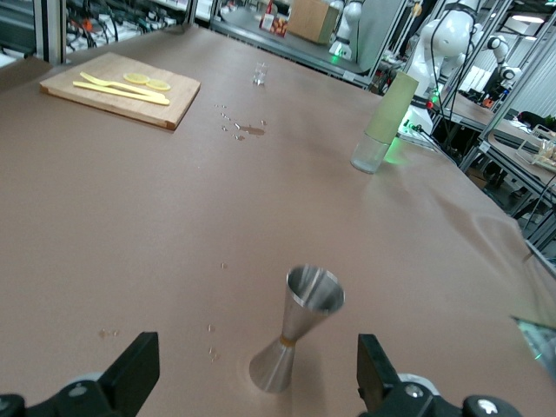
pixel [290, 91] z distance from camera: 125.0 centimeters
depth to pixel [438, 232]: 68.5 centimeters
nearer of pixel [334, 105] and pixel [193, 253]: pixel [193, 253]
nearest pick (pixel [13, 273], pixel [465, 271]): pixel [13, 273]
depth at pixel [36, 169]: 43.2 centimeters
